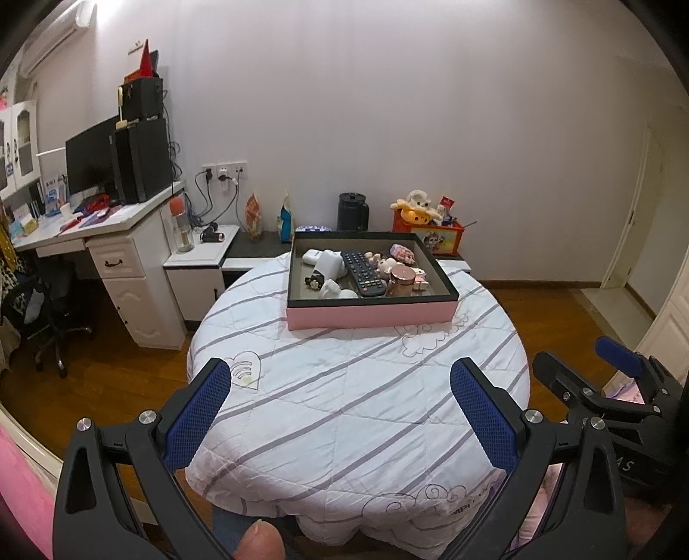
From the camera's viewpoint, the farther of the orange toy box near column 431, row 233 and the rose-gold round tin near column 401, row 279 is the orange toy box.
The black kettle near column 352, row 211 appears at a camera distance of 1207 millimetres.
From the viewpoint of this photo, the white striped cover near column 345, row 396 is 314 millimetres away.
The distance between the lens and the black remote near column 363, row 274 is 467 millimetres.
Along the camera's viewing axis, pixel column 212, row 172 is 1158 millimetres out.
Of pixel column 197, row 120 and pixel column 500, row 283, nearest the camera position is pixel column 197, row 120.
